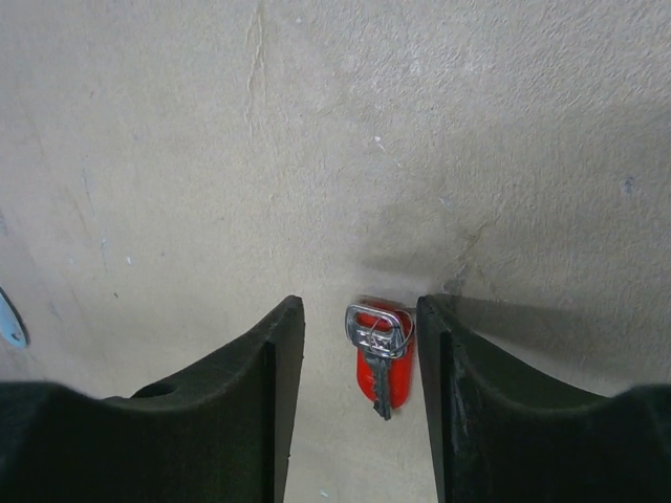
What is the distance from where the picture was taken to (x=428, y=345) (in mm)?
138

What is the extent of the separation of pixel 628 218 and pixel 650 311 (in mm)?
26

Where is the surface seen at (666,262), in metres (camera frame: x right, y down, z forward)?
(0.079, 0.003, 0.103)

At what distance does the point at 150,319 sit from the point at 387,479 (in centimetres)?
16.0

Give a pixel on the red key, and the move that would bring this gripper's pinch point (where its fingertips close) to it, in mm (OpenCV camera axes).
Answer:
(382, 358), offset (9, 21, 15)

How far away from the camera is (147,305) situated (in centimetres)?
26.5

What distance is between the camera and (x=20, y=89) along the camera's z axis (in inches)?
9.53

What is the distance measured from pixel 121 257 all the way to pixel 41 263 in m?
0.113

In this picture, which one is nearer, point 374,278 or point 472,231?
point 472,231

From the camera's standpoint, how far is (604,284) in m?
0.113

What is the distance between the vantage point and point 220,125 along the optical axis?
17.0 centimetres

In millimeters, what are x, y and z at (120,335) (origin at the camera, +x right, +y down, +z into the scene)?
(-141, 56, 307)

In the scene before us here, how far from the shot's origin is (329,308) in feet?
0.585

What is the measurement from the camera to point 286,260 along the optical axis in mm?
180

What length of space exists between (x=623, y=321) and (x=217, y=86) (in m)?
0.148

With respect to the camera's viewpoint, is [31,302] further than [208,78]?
Yes

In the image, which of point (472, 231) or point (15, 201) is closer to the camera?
point (472, 231)

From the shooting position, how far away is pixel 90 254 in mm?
278
